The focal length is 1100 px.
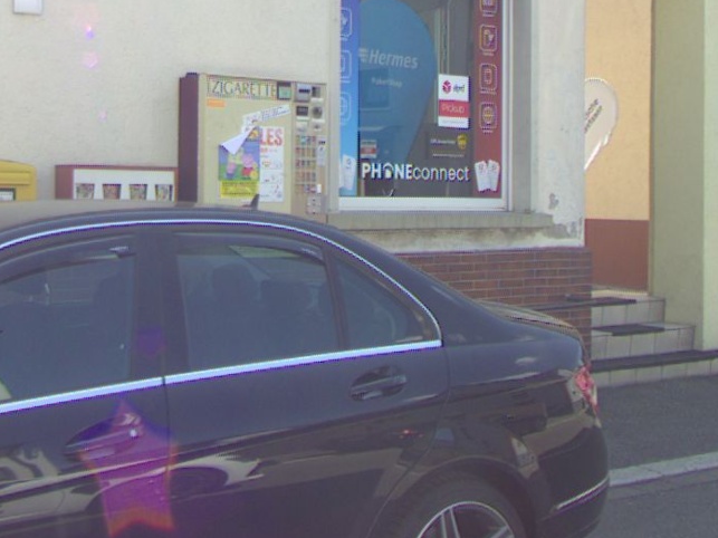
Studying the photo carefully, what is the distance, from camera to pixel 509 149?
8.46 metres

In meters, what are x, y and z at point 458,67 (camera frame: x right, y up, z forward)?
(0.76, 1.55, 9.02)

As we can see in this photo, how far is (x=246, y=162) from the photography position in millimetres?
6412

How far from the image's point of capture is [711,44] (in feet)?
32.6

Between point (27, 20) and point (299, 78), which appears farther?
point (299, 78)

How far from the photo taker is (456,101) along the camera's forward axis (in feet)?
27.1

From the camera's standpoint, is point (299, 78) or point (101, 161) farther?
point (299, 78)

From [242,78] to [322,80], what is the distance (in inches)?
34.8

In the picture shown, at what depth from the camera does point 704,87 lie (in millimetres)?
9834

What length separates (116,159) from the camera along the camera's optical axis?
595 centimetres

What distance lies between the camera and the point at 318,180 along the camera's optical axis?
7.16 meters

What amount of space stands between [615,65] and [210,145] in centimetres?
1103

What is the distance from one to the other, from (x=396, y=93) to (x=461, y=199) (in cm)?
88

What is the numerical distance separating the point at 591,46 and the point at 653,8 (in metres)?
6.61

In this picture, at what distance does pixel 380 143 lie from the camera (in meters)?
8.20

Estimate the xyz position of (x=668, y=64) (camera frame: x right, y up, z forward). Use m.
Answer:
(2.51, 1.67, 9.89)

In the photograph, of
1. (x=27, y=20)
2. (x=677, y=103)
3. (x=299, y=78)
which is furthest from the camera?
(x=677, y=103)

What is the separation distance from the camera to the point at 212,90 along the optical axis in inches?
245

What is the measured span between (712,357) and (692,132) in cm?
177

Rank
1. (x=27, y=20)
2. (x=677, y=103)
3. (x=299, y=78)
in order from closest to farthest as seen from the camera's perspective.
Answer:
(x=27, y=20) < (x=299, y=78) < (x=677, y=103)

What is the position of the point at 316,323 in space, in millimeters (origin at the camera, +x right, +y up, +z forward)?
(-136, -156, 3370)

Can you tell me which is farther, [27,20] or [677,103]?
[677,103]

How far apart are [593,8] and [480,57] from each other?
27.9 feet
